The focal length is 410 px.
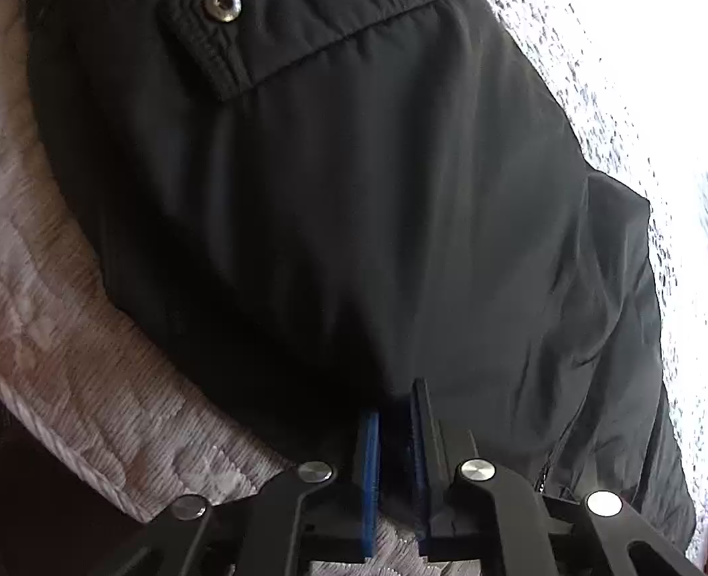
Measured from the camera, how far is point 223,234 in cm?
10.1

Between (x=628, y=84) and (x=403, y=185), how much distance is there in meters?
0.779

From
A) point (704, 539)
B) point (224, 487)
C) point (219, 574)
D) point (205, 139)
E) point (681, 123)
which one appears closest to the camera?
point (219, 574)

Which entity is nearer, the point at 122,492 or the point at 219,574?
the point at 219,574

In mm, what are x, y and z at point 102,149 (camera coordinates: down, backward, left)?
(-40, -101, 76)

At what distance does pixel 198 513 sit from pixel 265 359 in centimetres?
5.8

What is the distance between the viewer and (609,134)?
1.304ft

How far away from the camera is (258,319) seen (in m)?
0.109

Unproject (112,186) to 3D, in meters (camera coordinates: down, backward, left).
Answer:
(-0.029, -0.104, 0.072)

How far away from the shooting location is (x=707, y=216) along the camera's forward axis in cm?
95.1

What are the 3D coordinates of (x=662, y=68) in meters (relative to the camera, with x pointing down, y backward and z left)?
(-0.763, -0.961, -1.033)

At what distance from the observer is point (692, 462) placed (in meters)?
0.515

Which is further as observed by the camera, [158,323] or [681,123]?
[681,123]

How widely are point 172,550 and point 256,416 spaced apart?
0.071 meters

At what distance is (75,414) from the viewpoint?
10.4cm

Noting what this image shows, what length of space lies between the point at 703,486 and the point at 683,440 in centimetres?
34.2

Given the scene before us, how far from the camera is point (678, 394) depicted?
463mm

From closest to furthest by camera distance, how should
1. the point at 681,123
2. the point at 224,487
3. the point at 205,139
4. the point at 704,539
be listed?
the point at 205,139
the point at 224,487
the point at 704,539
the point at 681,123

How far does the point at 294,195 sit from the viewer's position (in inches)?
4.03

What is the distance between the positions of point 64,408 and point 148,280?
0.167ft

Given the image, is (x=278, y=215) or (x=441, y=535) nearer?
(x=441, y=535)

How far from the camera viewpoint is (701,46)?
1.137 metres

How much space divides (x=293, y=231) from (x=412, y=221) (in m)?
0.034
